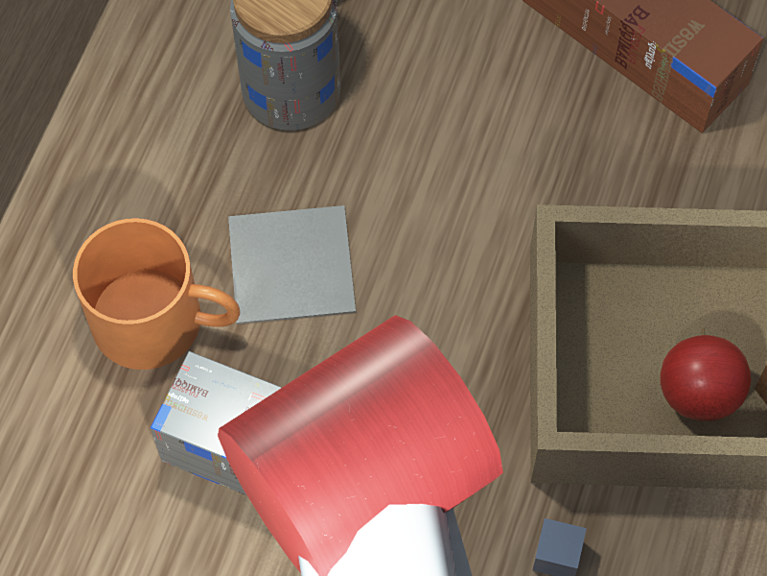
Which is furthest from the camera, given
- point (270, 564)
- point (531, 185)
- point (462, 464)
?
point (531, 185)

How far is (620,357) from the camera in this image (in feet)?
4.718

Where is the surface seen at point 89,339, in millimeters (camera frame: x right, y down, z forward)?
(-233, 41, 1450)

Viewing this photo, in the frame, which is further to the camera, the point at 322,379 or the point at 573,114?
the point at 573,114

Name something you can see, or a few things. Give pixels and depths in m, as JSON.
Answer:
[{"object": "cube", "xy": [559, 548], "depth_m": 1.343}]

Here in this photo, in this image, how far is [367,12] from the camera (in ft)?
5.176

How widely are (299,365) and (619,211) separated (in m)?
0.277

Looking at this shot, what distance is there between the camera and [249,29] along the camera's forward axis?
1406 mm

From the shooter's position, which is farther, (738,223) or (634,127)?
(634,127)

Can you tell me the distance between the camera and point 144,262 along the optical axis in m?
1.458

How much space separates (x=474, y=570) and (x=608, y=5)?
0.473 metres

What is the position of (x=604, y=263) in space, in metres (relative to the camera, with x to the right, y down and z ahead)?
(0.178, -0.020, 1.473)

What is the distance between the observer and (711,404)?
136.7 cm

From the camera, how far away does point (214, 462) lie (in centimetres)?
135.0

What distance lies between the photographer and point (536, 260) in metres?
1.402

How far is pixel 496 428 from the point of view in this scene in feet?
4.648

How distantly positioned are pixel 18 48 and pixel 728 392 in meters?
1.259

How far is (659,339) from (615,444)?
0.471ft
